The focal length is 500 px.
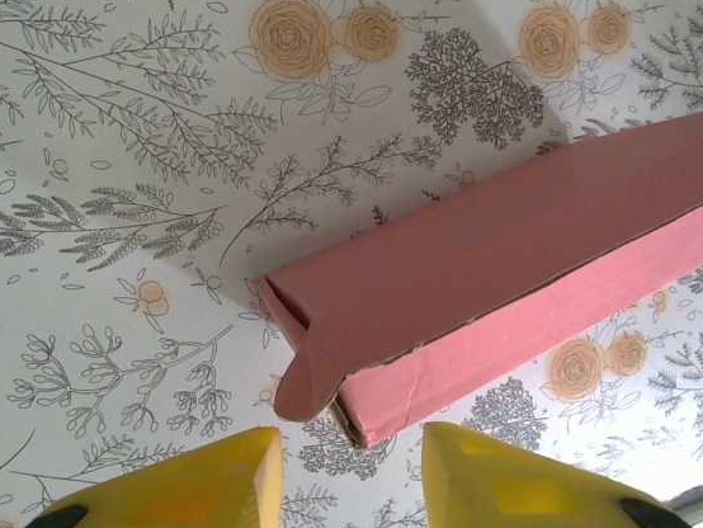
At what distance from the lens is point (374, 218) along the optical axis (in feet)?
0.855

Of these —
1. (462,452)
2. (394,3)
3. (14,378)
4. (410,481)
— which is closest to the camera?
(462,452)

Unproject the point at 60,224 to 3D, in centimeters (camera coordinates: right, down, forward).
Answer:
(-13.0, -1.8, 21.8)

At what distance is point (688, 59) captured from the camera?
31.0 centimetres

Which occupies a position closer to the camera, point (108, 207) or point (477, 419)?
point (108, 207)

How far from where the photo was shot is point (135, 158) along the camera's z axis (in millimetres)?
224

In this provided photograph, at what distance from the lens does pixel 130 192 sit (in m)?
0.225

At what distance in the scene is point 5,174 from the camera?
210 mm

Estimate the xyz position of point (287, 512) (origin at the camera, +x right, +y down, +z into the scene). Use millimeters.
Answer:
(-35, 133, 263)

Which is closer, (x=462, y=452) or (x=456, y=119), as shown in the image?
(x=462, y=452)

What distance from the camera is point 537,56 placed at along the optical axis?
27.9 cm

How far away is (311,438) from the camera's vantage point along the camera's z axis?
0.861ft

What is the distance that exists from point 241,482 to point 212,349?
0.597ft

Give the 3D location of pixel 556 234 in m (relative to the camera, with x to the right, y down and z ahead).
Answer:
(0.064, -0.009, 0.155)

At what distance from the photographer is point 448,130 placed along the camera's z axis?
0.268m

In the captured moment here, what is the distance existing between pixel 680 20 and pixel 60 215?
36.7 centimetres

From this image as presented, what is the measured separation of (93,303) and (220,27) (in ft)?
0.464

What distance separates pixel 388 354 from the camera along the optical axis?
0.129 m

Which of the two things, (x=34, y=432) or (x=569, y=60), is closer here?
(x=34, y=432)

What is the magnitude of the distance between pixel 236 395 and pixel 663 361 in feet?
0.912

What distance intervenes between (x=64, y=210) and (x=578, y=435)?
12.56 inches

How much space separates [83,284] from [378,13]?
0.195 metres

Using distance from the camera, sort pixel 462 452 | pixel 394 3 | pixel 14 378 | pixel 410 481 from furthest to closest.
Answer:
pixel 410 481 > pixel 394 3 > pixel 14 378 > pixel 462 452
